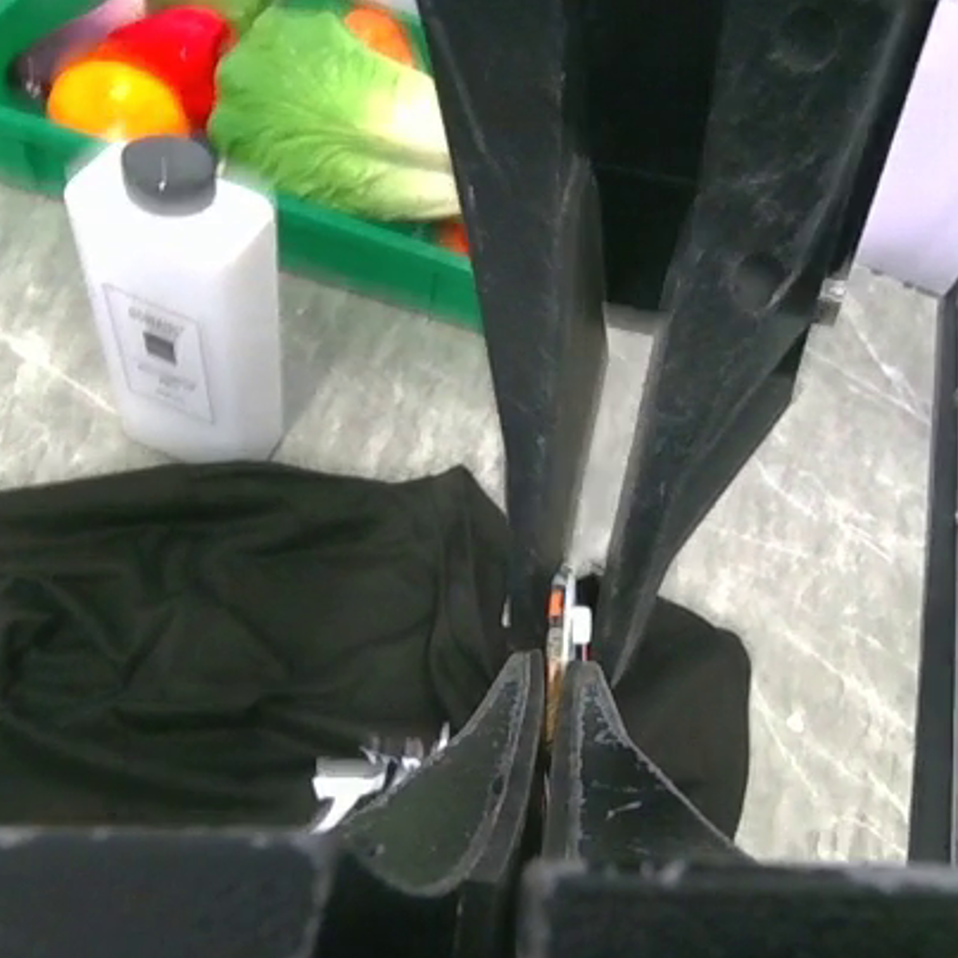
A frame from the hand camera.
<question>How wide is the white bottle from the gripper's point of view (mm)? Roughly is fine.</question>
<answer>81</answer>
<question>distance from the white bottle at (177, 238) to the clothing at (143, 647) (mm)? Roughly is fine.</question>
<answer>185</answer>
<question>please estimate depth for the clothing
(in mm) Roughly is fine.</question>
<answer>433</answer>
